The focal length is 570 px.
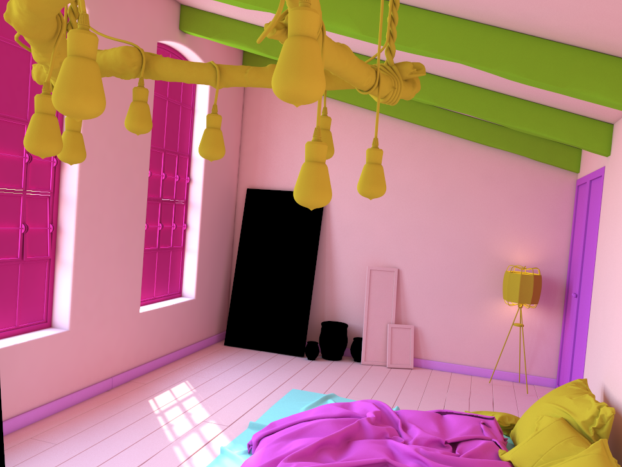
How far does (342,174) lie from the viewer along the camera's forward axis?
780cm

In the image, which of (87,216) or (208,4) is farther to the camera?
(208,4)

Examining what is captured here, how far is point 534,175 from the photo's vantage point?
7090 millimetres

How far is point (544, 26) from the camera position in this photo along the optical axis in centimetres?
341

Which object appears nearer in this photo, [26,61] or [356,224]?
[26,61]

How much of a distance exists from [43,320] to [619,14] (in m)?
4.88

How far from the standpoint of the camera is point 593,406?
12.4ft

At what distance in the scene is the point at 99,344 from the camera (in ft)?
18.1

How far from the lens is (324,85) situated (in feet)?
3.47

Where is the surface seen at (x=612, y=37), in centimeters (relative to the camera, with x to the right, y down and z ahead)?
(171, -111, 324)

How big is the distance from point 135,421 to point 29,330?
1.20m

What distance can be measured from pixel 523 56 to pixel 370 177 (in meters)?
2.27

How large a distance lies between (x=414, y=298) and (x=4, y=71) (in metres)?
5.30

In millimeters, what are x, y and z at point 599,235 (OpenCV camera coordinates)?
(2683, 15, 5293)

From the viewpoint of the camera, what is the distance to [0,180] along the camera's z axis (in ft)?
14.8

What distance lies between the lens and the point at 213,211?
7600mm

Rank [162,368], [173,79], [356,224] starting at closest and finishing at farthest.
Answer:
[173,79]
[162,368]
[356,224]

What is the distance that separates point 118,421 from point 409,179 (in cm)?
460

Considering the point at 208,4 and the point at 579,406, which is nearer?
the point at 579,406

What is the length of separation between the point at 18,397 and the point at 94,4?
11.1 ft

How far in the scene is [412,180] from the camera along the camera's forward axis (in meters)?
7.53

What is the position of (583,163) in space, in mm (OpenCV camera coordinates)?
(3162, -817, 6630)

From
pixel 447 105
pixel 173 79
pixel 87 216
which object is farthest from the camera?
pixel 447 105
